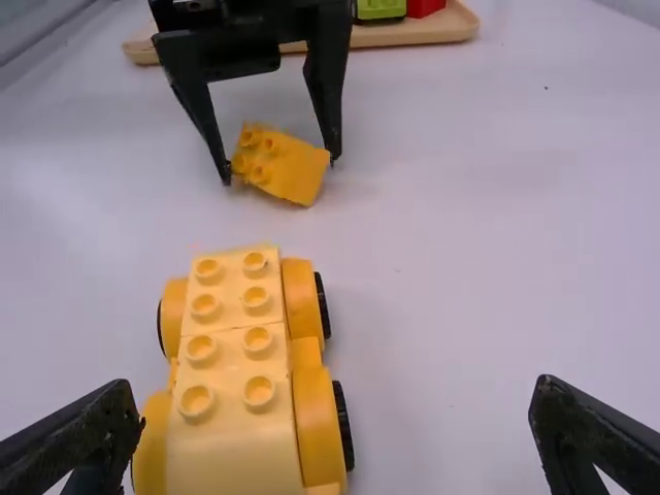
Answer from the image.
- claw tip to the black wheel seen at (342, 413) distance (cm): 2.4
